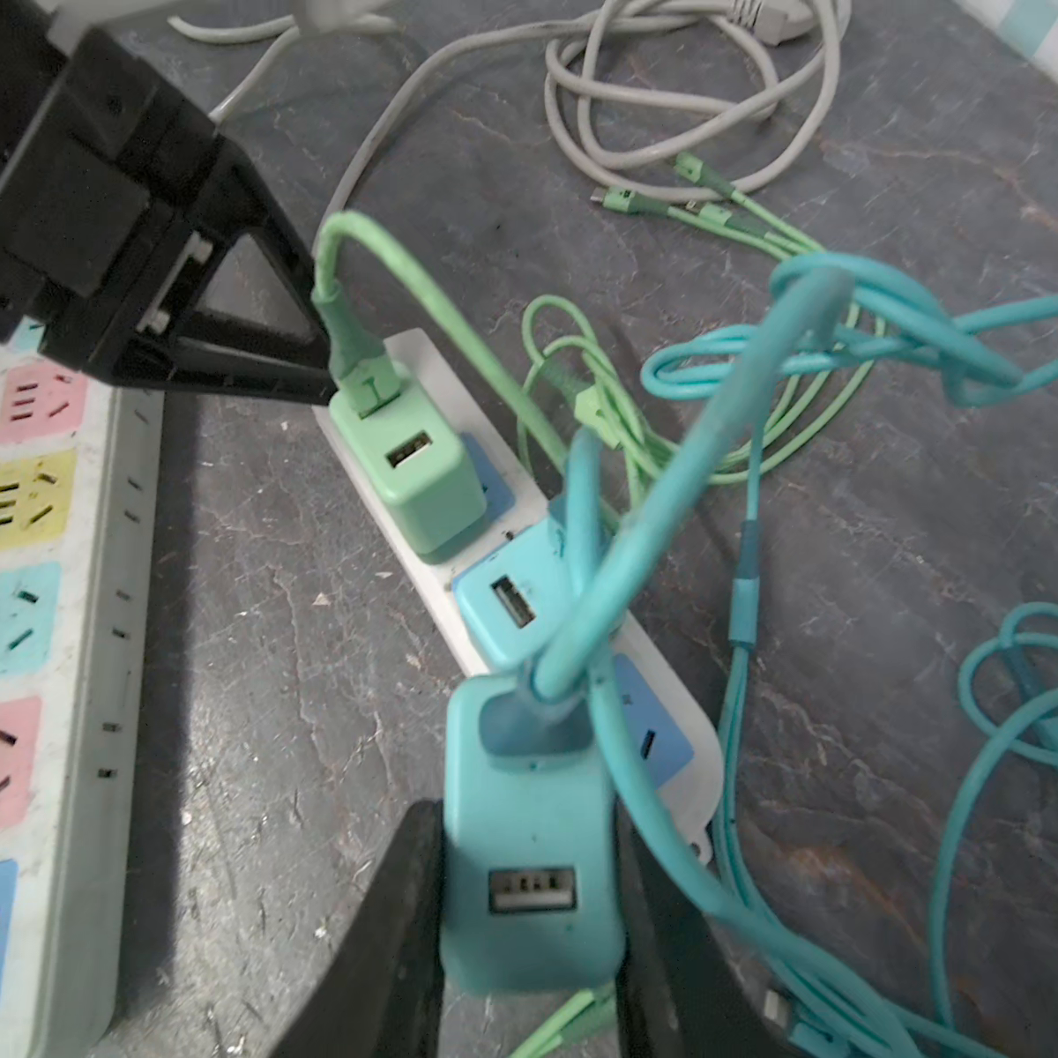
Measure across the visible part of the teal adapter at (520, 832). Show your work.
Actual span: about 2.3 cm
Edges: (445, 836), (611, 828)
Span in pixels = sqrt((611 - 445)^2 + (836 - 828)^2) = 166 px
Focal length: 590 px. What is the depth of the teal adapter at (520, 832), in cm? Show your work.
Distance = focal length * actual span / span in pixels = 590 * 2.3 / 166 = 8.2 cm
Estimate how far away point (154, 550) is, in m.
0.232
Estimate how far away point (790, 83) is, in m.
0.282
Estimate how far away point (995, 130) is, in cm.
29.7
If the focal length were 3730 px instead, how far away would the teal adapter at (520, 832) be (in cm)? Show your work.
Distance = focal length * actual span / span in pixels = 3730 * 2.3 / 166 = 51.7 cm
